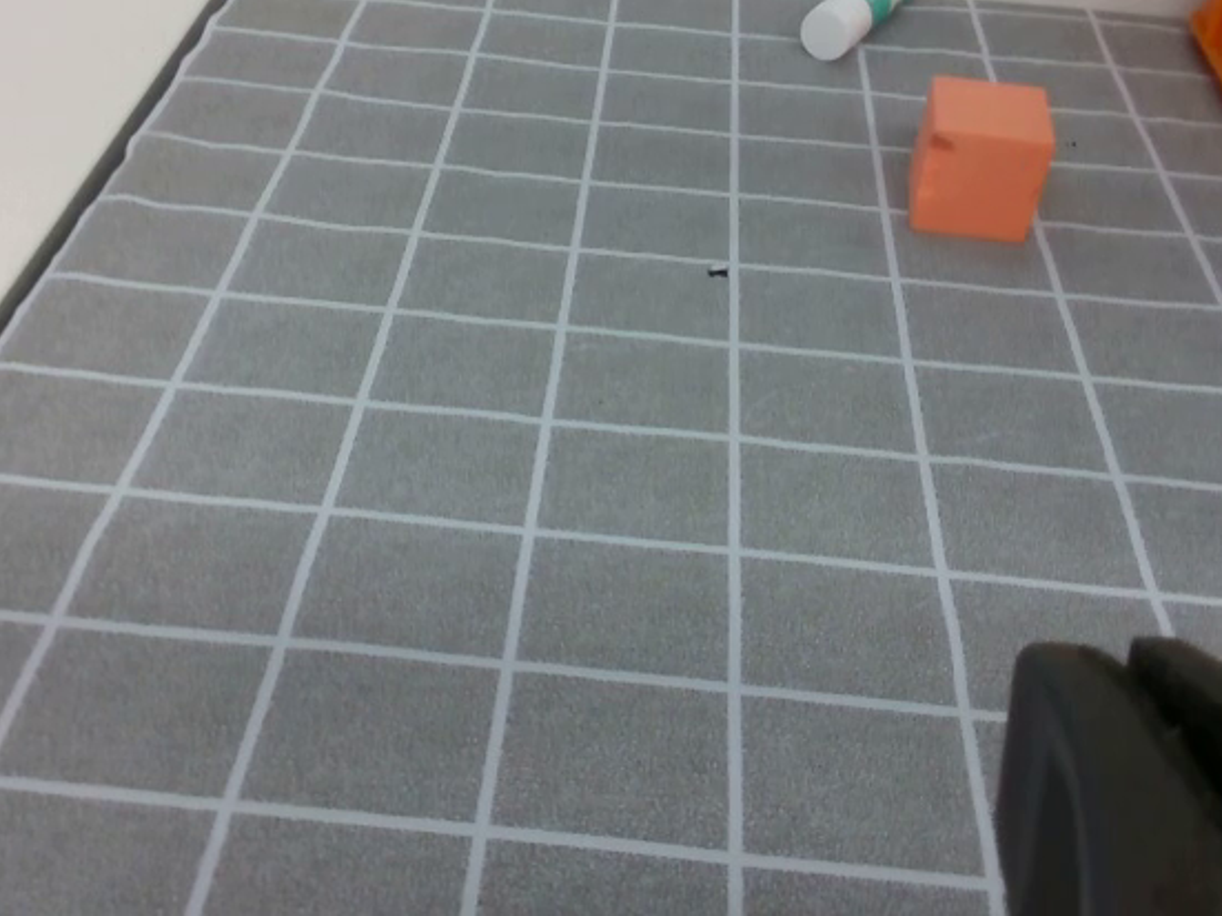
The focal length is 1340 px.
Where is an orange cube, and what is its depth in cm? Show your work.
Location: (981, 163)
Edge pixels: (973, 235), (991, 83)
Size in the image = sqrt((991 - 973)^2 + (235 - 83)^2) = 153 px
Actual size ≈ 4.8 cm
Distance = focal length * actual size / size in the image = 1340 * 4.8 / 153 = 42.0 cm
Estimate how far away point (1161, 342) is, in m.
0.39
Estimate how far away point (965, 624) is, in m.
0.30
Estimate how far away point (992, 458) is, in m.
0.35
